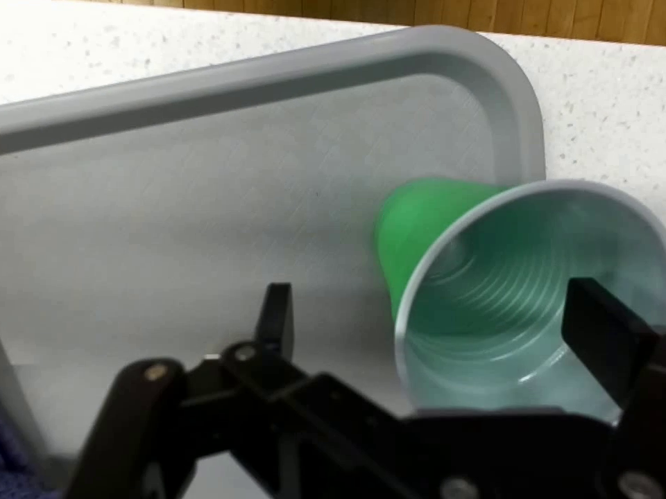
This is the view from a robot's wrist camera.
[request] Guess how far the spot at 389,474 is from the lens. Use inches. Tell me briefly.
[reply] 2.9 inches from the camera.
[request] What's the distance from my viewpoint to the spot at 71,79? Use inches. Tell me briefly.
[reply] Estimated at 9.0 inches.
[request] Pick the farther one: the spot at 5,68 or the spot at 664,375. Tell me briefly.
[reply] The farther one is the spot at 5,68.
